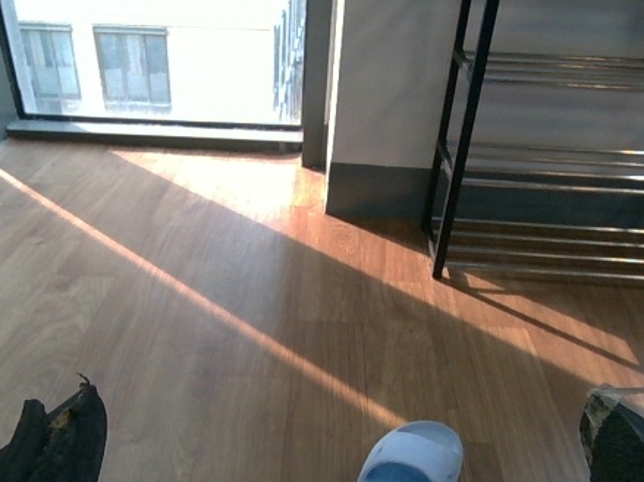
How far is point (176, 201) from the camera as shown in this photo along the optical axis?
1.282 m

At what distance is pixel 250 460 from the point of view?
2.222ft

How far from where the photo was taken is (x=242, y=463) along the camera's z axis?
2.213 feet

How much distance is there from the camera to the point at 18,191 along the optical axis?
129.7 cm

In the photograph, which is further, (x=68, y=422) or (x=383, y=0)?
(x=383, y=0)

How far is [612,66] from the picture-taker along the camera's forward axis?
3.675 ft

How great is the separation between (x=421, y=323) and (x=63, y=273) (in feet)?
2.042

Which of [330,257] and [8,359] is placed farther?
[330,257]

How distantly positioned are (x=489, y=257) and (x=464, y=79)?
0.354m

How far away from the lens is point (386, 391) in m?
0.784

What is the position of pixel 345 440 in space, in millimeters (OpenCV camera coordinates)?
(29, 247, 712)

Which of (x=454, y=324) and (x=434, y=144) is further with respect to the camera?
(x=434, y=144)

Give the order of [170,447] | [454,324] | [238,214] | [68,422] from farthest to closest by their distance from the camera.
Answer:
[238,214]
[454,324]
[170,447]
[68,422]

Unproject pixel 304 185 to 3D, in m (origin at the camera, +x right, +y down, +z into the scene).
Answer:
(-0.042, -0.129, 1.384)

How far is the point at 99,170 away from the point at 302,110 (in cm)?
52.0

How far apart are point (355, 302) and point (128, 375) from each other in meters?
0.378

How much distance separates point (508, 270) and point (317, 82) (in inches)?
25.35

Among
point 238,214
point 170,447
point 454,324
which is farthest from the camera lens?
point 238,214

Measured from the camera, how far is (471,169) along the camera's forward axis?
1265mm

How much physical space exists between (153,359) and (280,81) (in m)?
1.032

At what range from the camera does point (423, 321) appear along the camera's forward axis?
0.926 metres

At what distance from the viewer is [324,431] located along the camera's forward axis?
0.722 metres

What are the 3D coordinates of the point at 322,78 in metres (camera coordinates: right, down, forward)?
(-0.001, -0.381, 1.406)
